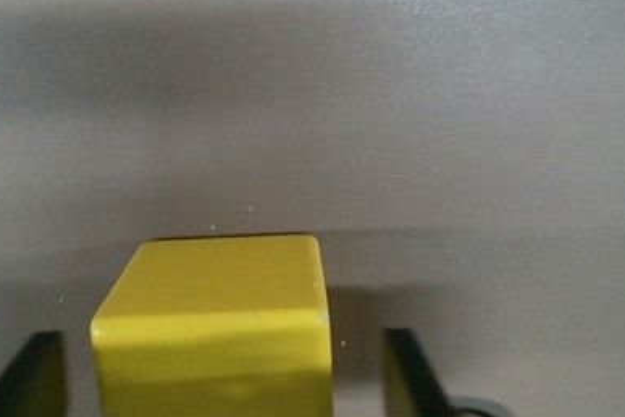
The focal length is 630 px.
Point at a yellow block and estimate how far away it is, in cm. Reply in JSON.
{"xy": [209, 330], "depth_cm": 13.4}
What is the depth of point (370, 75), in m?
0.171
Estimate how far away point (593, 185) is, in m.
0.174
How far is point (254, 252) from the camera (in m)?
0.167
